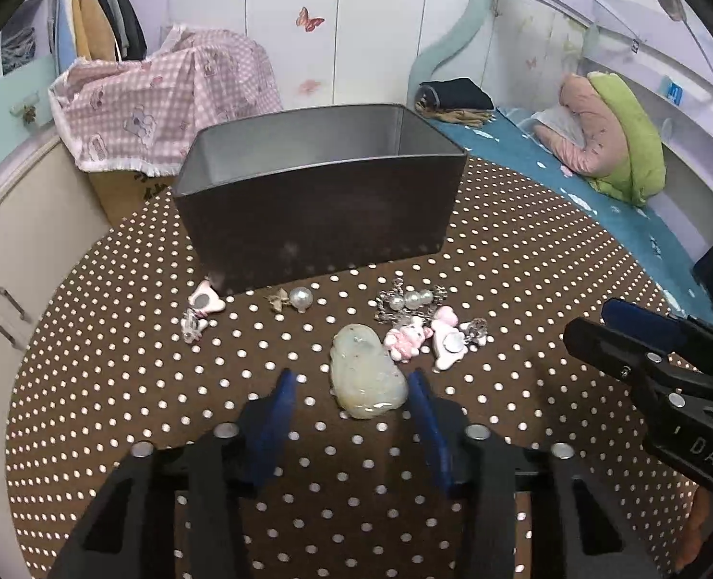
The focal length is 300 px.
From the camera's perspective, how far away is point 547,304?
0.161 meters

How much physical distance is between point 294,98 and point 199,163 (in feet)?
4.479

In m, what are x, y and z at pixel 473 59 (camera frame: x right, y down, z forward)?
(0.613, -1.224, 1.126)

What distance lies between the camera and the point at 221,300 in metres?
0.156

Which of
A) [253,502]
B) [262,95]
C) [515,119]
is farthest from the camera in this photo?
[515,119]

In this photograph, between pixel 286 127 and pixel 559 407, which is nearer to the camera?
pixel 559 407

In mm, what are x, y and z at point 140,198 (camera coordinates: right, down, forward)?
(-639, -279, 683)

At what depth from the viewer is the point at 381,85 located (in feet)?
4.046

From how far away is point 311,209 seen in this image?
0.435ft

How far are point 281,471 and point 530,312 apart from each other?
158 millimetres

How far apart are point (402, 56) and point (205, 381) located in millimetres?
1580

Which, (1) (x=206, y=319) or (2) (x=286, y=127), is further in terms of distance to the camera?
(2) (x=286, y=127)

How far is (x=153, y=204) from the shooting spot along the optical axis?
0.221m

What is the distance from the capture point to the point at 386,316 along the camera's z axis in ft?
0.490

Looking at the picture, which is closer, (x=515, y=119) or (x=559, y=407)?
(x=559, y=407)

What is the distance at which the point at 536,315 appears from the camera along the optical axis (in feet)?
0.511

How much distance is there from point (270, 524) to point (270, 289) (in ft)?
0.395

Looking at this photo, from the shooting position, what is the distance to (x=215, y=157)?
0.175 meters

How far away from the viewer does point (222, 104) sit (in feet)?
1.924

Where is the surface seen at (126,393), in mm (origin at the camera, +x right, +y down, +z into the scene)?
(-122, 53, 115)

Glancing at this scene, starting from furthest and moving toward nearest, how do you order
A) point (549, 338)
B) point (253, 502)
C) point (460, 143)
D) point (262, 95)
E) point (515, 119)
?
point (515, 119) → point (460, 143) → point (262, 95) → point (549, 338) → point (253, 502)

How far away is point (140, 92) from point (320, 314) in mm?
737

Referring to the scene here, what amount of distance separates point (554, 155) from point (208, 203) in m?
1.538
